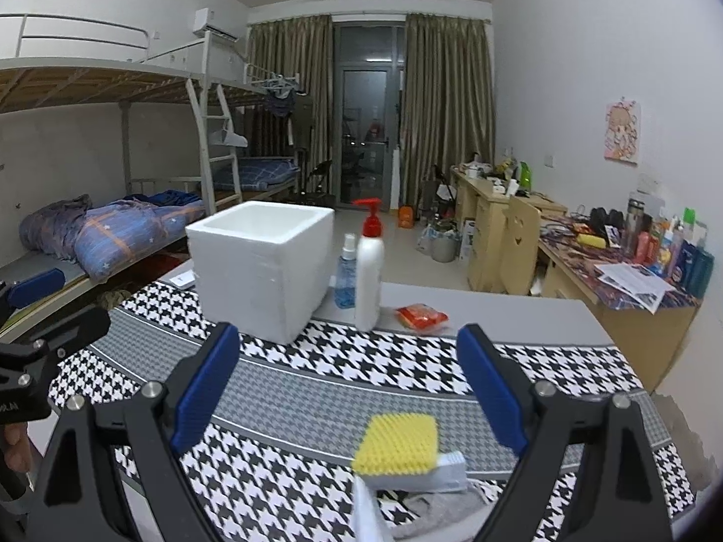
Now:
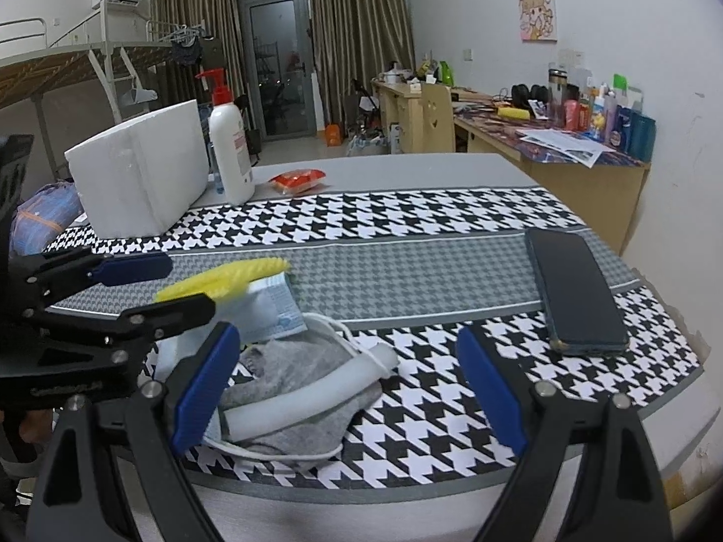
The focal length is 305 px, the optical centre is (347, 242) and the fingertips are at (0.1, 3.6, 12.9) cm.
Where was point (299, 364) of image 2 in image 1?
[452, 509]
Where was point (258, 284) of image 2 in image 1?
[443, 460]
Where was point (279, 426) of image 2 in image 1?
out of view
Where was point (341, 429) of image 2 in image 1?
out of view
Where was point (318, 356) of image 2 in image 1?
[465, 503]
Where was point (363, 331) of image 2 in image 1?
[487, 480]
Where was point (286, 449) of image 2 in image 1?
out of view
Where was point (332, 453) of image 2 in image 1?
out of view
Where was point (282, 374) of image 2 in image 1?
[442, 516]
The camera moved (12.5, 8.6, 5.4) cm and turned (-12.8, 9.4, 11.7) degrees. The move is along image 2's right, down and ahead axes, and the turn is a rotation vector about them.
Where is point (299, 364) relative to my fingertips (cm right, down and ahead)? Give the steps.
Same point in image 1: (452, 509)
Lens distortion: too large to triangulate
Depth: about 17.4 cm
Right of the camera: about -2.9 cm
Down from the camera: about 7.4 cm
From the fingertips = (right, down, depth) - fingertips = (-2.9, 7.4, 17.4) - (0.1, 3.6, 12.9) = (-3.0, 3.8, 4.5) cm
If I closed now, would that point be between the fingertips? no
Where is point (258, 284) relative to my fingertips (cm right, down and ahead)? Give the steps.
Same point in image 1: (443, 460)
Lens distortion: too large to triangulate
Depth: about 18.0 cm
Right of the camera: about -5.4 cm
Down from the camera: about 2.6 cm
From the fingertips = (right, down, depth) - fingertips = (-5.4, 2.6, 18.0) - (0.1, 3.6, 12.9) = (-5.5, -1.0, 5.1) cm
If I closed now, would that point be between the fingertips? no
